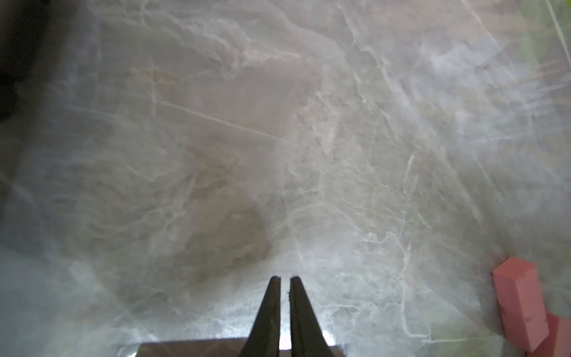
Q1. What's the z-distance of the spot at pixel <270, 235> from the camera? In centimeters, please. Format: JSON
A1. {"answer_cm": 11.2}

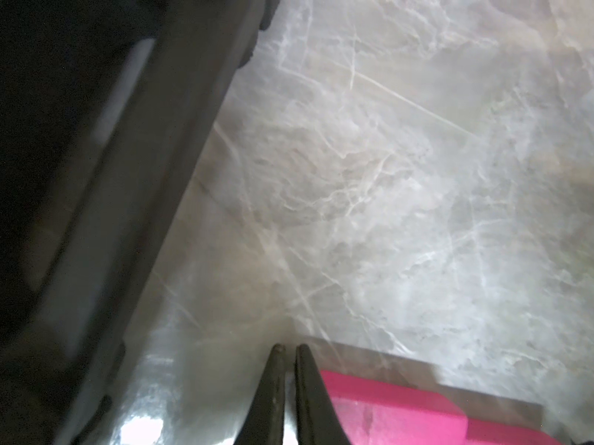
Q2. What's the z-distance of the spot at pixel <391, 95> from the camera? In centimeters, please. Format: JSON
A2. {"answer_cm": 11.3}

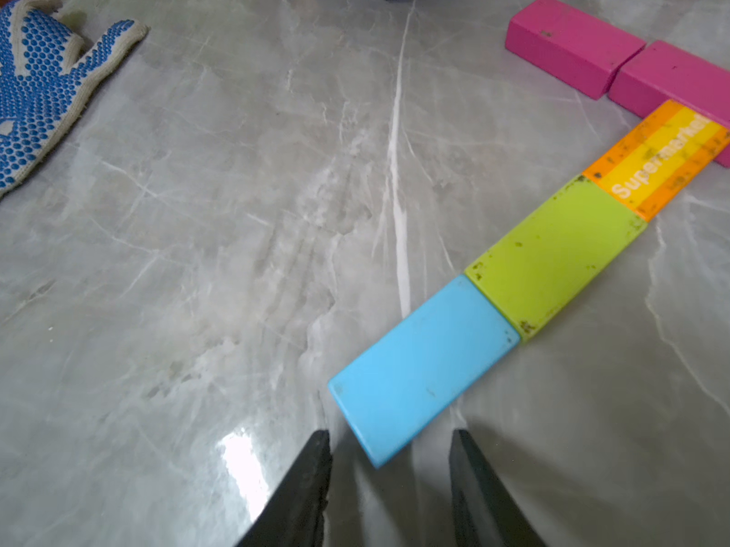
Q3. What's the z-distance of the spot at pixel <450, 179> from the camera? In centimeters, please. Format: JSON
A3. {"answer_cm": 13.9}

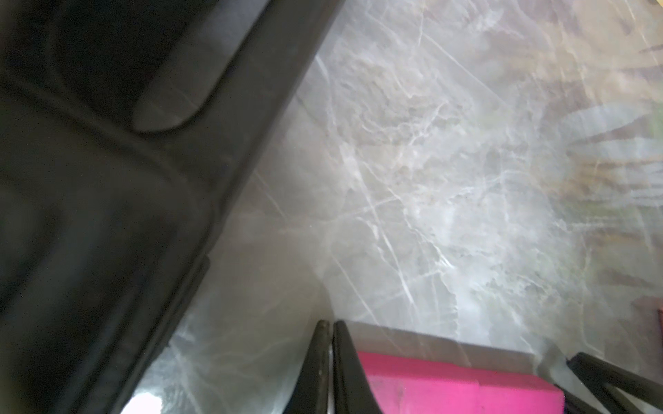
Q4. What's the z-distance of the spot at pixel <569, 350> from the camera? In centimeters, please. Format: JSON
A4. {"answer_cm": 14.5}

